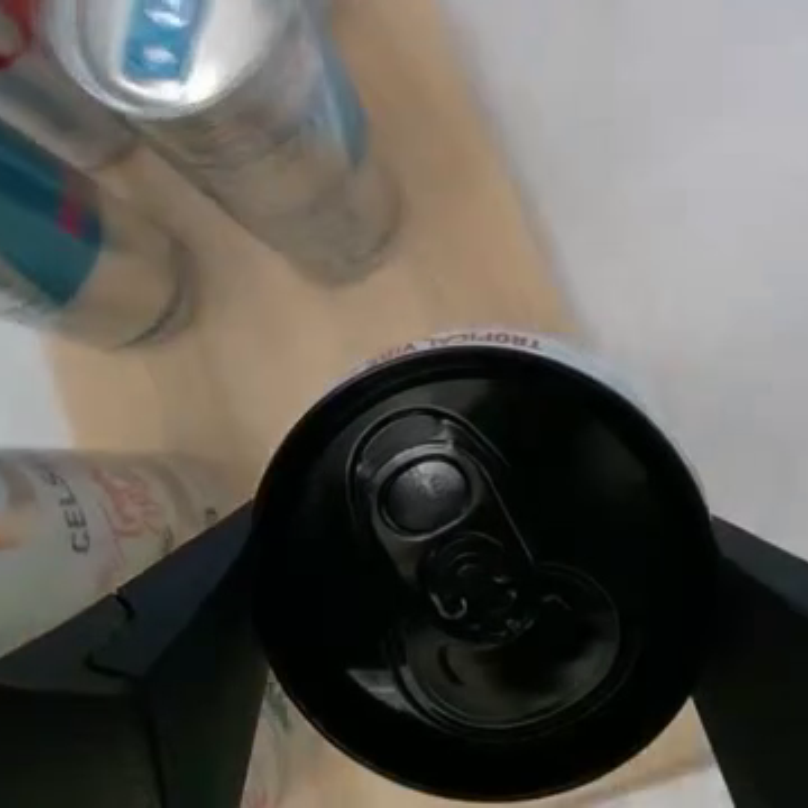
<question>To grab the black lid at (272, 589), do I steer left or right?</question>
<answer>Pretty sure it's left.</answer>
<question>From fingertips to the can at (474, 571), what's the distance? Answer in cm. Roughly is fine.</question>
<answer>2 cm away.</answer>
